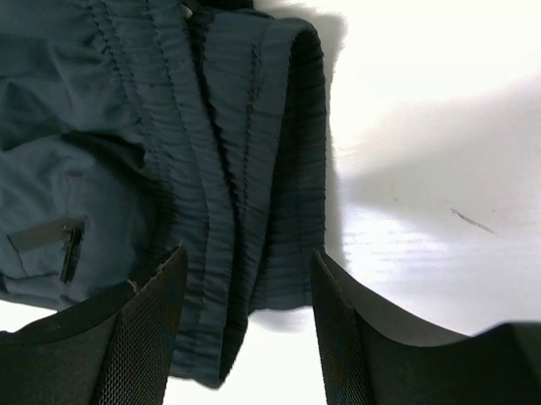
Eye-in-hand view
1. Measure the gathered waistband at column 235, row 120 to the point at column 308, row 254, straight line. (Unit: centimetres)
7.2 cm
2. I need the actual distance from the point at column 148, row 253 to the point at column 334, row 108, not the on-screen one. (Unit: centimetres)
12.6 cm
3. What's the distance to the gathered waistband at column 235, row 120 from the camera position? (Unit: centimetres)
17.7 cm
